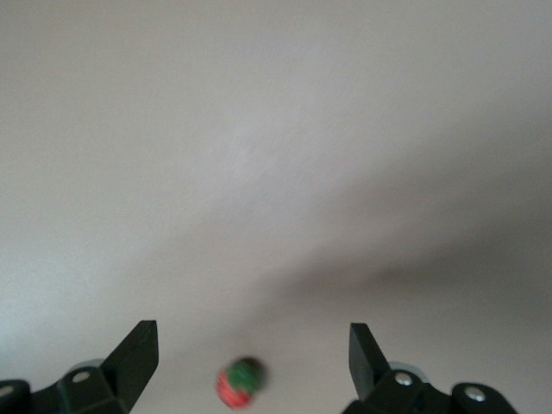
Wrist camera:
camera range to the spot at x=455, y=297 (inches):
9
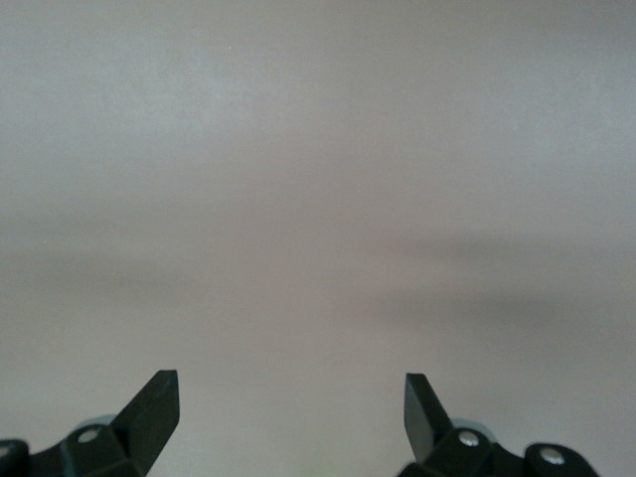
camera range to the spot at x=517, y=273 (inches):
20
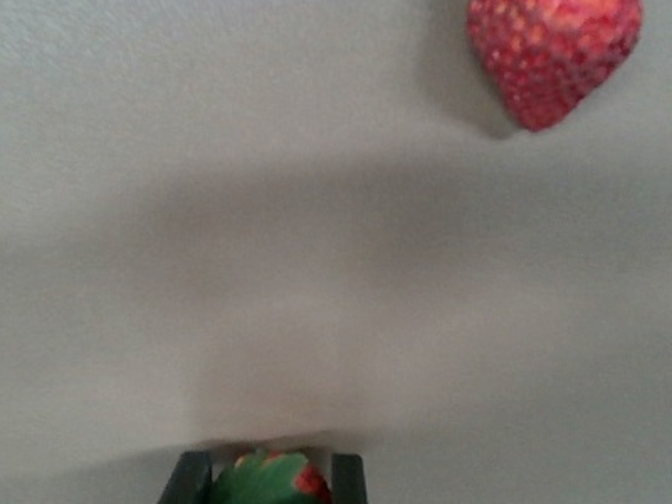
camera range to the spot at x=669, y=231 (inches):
6
